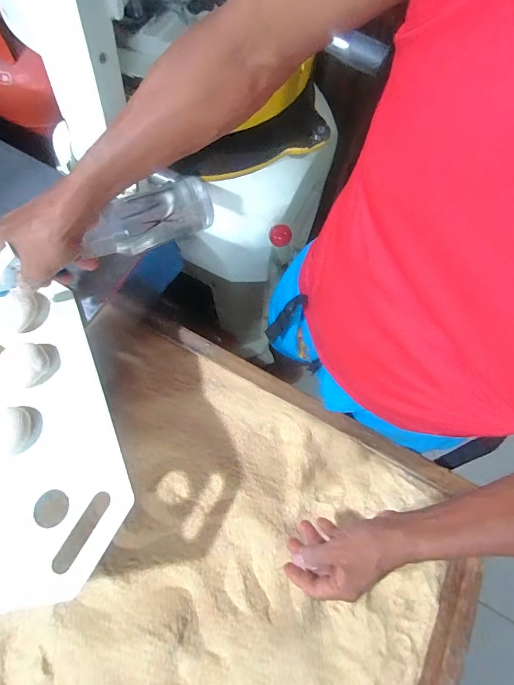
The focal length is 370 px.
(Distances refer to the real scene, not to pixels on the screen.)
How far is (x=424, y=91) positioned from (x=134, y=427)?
1.797 ft

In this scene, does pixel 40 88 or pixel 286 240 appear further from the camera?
pixel 40 88

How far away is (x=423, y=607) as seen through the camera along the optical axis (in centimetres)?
56.5

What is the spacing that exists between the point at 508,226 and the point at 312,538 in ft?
1.469

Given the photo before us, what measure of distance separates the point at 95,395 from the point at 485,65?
46.6 cm

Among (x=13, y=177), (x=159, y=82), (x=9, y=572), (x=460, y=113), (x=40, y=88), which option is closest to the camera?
(x=460, y=113)

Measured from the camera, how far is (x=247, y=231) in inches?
26.19

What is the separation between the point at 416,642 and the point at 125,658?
0.374 meters

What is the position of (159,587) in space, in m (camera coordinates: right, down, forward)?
(-0.123, 0.312, 0.546)

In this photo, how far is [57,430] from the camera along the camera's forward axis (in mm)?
447

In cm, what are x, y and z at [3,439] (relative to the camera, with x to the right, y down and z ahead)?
(-27.3, 9.9, 44.0)

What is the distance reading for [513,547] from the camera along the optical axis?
0.355 m

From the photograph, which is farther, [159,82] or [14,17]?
[14,17]

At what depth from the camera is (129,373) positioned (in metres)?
0.607

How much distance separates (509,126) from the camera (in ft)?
0.463

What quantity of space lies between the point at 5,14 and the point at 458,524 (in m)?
0.776

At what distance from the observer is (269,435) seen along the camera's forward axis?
61.2 cm

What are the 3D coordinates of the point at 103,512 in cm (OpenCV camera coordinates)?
(-15.7, 16.9, 42.5)

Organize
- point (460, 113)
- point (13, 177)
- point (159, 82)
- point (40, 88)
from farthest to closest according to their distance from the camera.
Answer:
1. point (40, 88)
2. point (13, 177)
3. point (159, 82)
4. point (460, 113)

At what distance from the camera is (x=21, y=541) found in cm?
42.0

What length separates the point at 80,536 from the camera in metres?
0.420

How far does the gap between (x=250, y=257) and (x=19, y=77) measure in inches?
24.60
